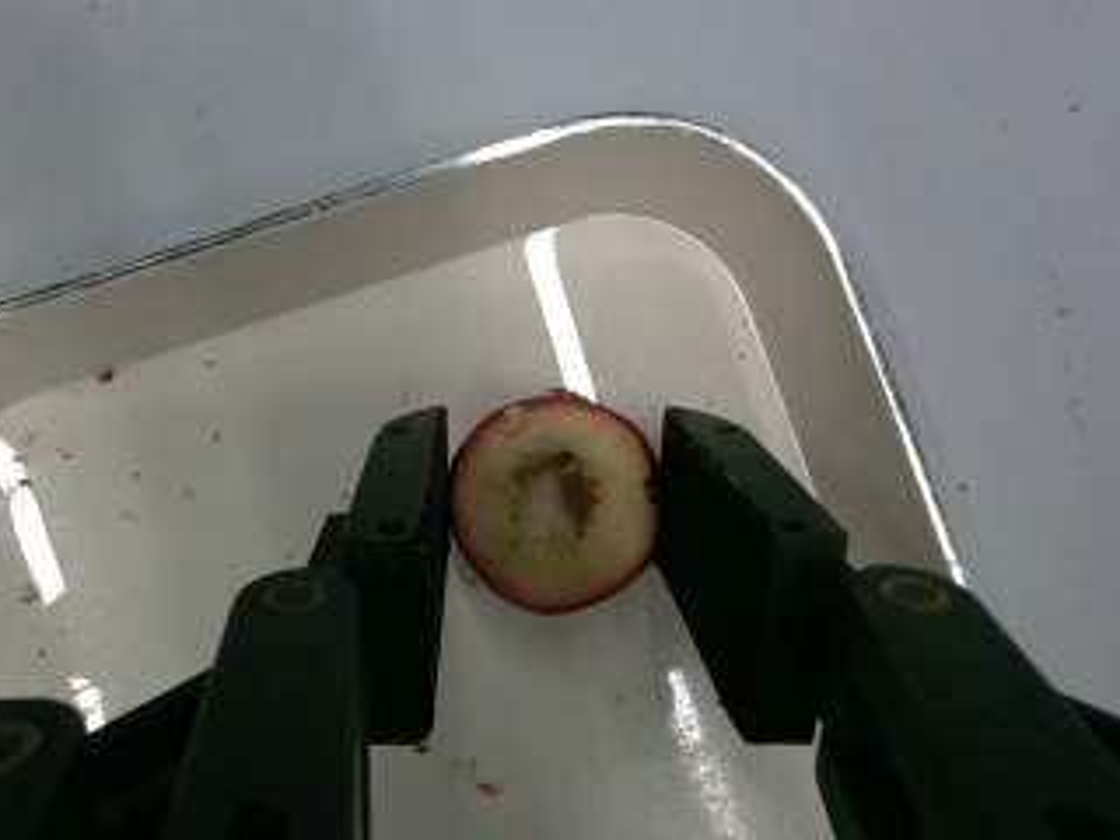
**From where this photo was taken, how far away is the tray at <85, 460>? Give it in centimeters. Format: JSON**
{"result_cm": 12.0}

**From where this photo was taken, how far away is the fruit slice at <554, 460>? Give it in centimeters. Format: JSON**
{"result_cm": 8.5}

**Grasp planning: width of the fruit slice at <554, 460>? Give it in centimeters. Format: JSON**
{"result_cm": 2.2}

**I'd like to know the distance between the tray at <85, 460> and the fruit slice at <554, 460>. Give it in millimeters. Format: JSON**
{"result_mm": 79}

